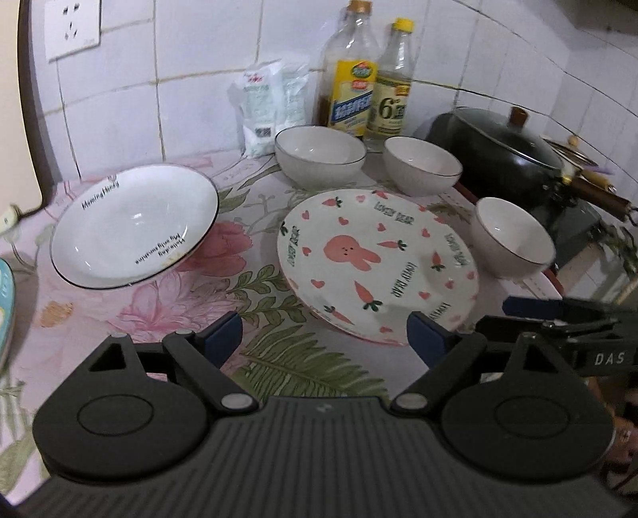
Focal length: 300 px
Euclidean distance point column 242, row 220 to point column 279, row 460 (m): 0.307
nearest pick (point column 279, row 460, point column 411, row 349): point column 279, row 460
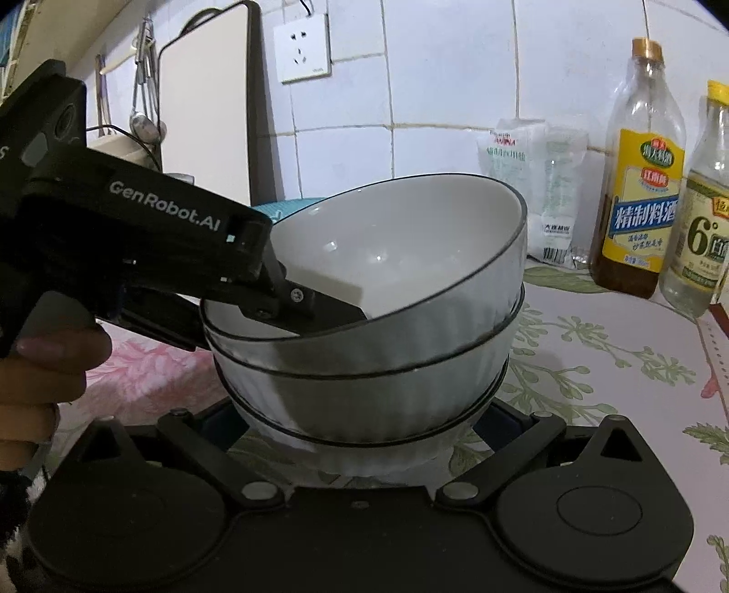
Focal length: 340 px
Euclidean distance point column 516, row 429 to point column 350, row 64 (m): 0.434
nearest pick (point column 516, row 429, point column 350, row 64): point column 516, row 429
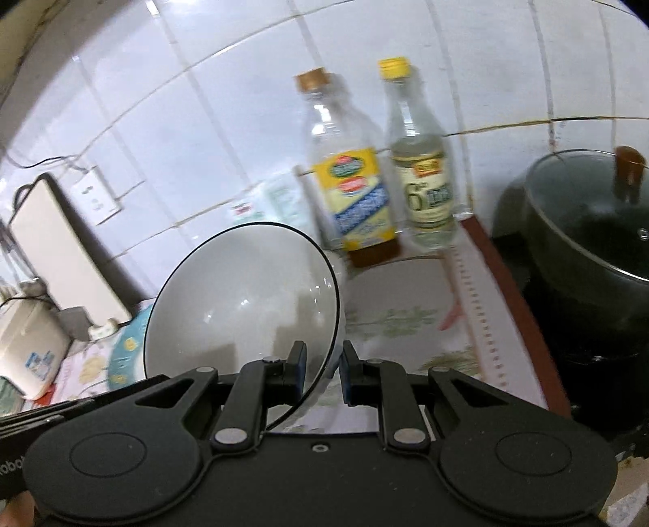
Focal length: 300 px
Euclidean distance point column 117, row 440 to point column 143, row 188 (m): 0.470
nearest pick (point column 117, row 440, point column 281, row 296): point column 117, row 440
